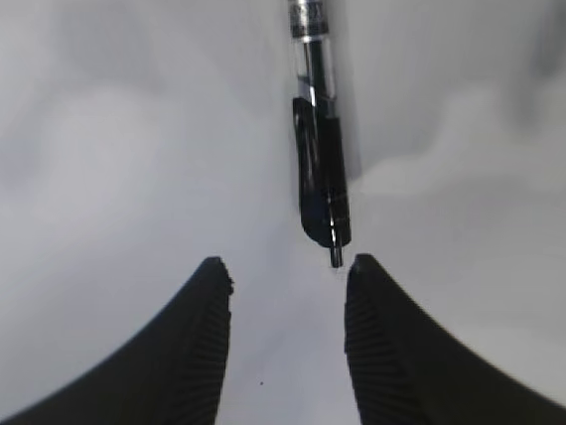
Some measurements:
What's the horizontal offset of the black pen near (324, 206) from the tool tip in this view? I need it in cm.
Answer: 1.3 cm right, more or less.
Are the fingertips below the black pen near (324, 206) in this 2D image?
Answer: Yes.
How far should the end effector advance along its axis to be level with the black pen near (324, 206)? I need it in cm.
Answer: I'd say 3.4 cm.
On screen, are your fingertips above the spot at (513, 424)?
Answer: Yes.
